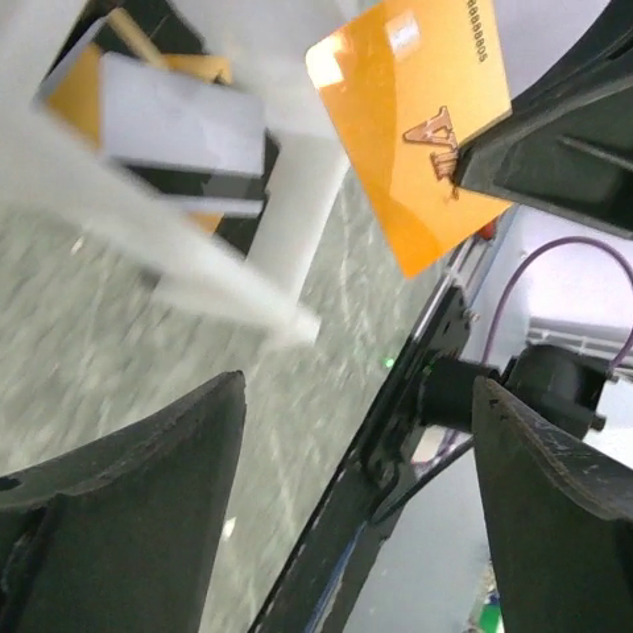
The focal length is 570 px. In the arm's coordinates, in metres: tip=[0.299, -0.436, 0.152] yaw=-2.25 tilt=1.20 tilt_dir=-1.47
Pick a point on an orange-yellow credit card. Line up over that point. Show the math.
Orange-yellow credit card: at (408, 75)
Where the gripper would land: (51, 332)
Error right in the image ≈ 0.024 m
Error up in the image ≈ 0.083 m
Image right, in the arm's axes = (cos(yaw), sin(yaw)) = (cos(-2.25), sin(-2.25)) = (-0.628, -0.778)
Image up, in the arm's axes = (-sin(yaw), cos(yaw)) = (0.778, -0.628)
Move = error right × image right + error up × image up = 0.024 × (-0.628, -0.778) + 0.083 × (0.778, -0.628) = (0.050, -0.071) m
Goal = tip + move = (0.299, -0.436) + (0.050, -0.071) = (0.349, -0.507) m
Distance to move = √(0.050² + (-0.071)²) = 0.087 m
Already lined up (within 0.02 m)? 0.087 ≥ 0.02, so no
